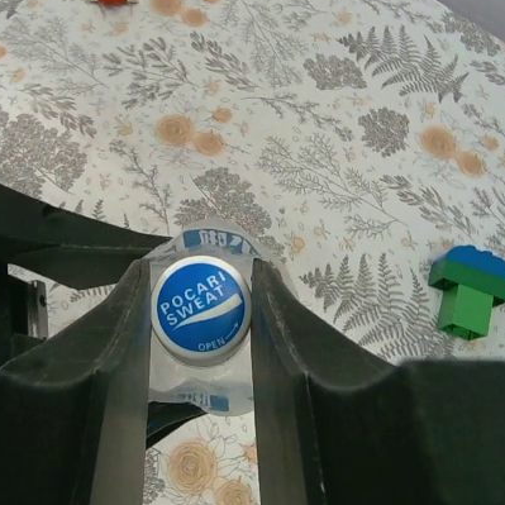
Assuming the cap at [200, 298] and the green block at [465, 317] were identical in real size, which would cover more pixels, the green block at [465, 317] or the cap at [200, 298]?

the cap

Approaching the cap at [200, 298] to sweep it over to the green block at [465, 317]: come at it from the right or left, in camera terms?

left

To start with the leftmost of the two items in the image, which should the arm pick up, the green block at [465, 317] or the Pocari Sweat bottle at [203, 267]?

the Pocari Sweat bottle

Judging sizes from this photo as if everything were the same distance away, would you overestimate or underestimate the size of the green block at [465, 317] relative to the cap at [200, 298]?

underestimate

